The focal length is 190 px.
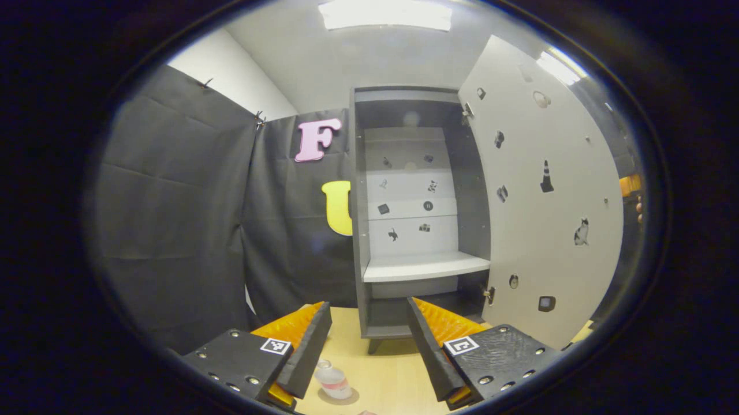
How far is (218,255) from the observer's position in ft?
0.73

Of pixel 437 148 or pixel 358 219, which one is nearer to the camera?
pixel 358 219

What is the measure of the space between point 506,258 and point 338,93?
35.67 inches

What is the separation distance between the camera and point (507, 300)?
0.316 ft

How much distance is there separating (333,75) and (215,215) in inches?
28.54

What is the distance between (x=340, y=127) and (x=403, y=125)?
15.0cm

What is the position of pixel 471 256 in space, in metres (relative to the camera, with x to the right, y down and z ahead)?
(0.115, 0.058, 0.178)

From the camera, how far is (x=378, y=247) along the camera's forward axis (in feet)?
0.77

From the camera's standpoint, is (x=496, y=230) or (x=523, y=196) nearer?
(x=523, y=196)

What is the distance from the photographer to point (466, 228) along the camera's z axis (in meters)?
0.20

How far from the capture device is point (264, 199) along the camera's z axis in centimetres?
29.7

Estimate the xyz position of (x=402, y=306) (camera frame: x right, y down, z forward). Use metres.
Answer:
(0.042, 0.136, 0.200)

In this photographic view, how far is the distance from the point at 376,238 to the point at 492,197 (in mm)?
151

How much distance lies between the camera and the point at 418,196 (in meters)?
0.24

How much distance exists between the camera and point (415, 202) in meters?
0.24

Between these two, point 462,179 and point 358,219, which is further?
point 462,179

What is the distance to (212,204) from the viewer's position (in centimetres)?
22.5

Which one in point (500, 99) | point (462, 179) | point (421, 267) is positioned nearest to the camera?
point (500, 99)

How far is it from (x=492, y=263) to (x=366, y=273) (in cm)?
11.5

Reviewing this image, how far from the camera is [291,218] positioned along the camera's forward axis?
29.6cm

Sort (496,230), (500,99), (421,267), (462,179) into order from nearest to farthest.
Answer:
(500,99) < (496,230) < (421,267) < (462,179)

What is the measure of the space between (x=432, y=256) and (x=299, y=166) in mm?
281

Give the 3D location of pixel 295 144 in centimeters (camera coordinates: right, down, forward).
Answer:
(-14.6, -15.0, 32.7)
